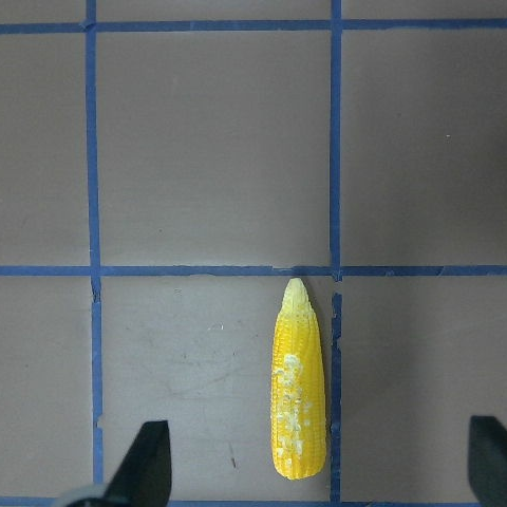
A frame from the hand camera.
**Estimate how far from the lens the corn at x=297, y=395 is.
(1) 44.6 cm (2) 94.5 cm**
1

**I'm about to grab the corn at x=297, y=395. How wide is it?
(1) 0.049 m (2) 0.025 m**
1

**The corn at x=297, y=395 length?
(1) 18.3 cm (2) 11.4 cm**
1

